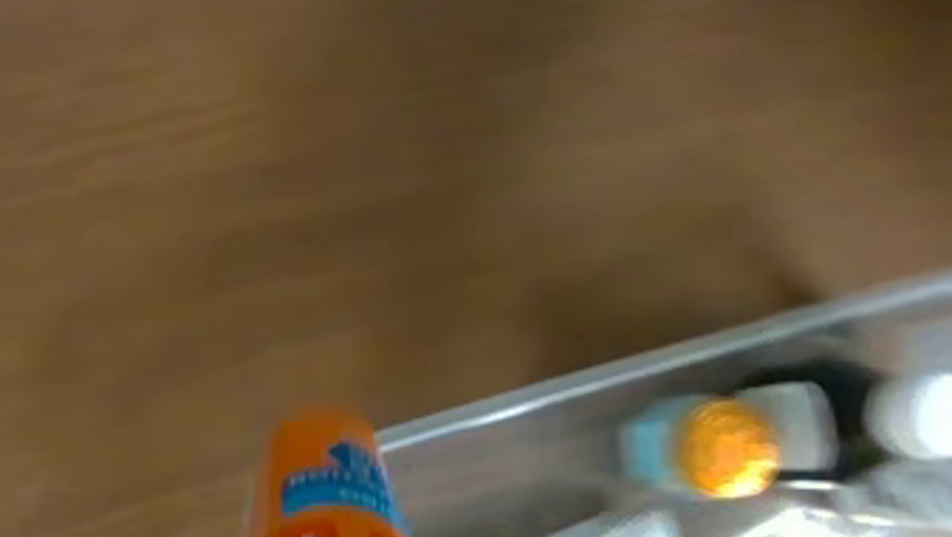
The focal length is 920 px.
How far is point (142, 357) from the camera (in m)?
0.377
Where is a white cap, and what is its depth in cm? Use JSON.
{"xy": [933, 414], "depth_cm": 31.2}
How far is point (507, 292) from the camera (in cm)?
41.0
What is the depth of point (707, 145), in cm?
43.4
